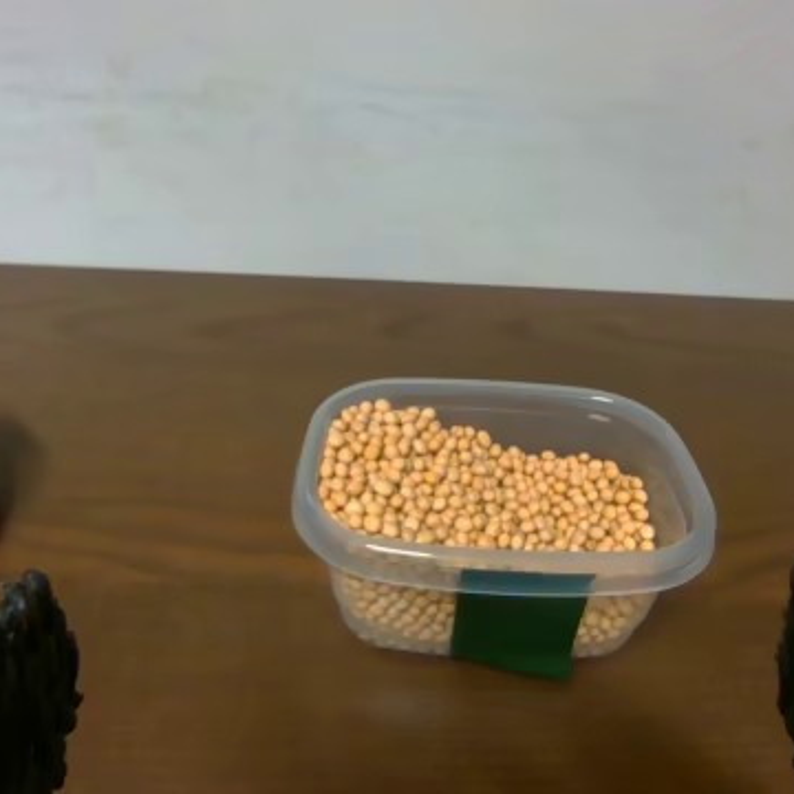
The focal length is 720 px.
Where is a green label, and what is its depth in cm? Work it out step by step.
Location: (514, 629)
Edges: (457, 610), (575, 627)
Size in pixels = √((575 − 457)² + (627 − 610)²) = 119 px
Real size ≈ 4.6 cm
Depth = focal length × real size ÷ size in pixels = 720 × 4.6 ÷ 119 = 27.8 cm
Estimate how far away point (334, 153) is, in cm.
57.1
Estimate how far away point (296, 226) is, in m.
0.598
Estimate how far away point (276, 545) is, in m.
0.341
